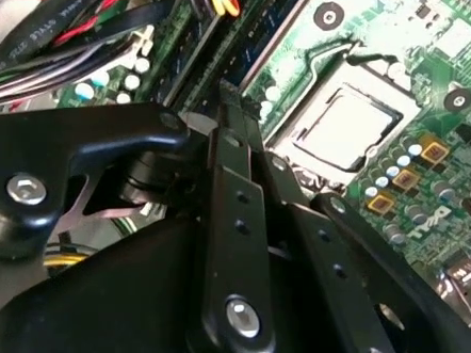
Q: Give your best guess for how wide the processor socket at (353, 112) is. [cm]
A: approx. 5.4 cm
